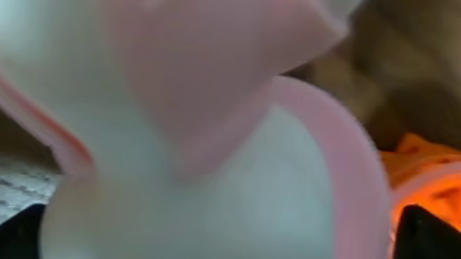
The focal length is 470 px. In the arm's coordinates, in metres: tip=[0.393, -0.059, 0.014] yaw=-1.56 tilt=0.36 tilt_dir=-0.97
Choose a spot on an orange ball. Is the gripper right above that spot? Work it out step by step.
Orange ball: at (451, 202)
Spot straight below the gripper: (186, 176)
Gap right in the image ≈ 0.062 m
Gap up in the image ≈ -0.005 m
Image right, in the arm's axes = (cos(yaw), sin(yaw)) = (cos(-1.56), sin(-1.56)) = (0.011, -1.000)
Image up, in the arm's axes = (-sin(yaw), cos(yaw)) = (1.000, 0.011)
Move = gap right × image right + gap up × image up = 0.062 × (0.011, -1.000) + (-0.005) × (1.000, 0.011) = (-0.004, -0.062) m
New position = tip + move = (0.393, -0.059) + (-0.004, -0.062) = (0.389, -0.121) m
Length of the move = √((-0.004)² + (-0.062)²) = 0.062 m
Lined up (within 0.02 m)? 0.062 ≥ 0.02, so no
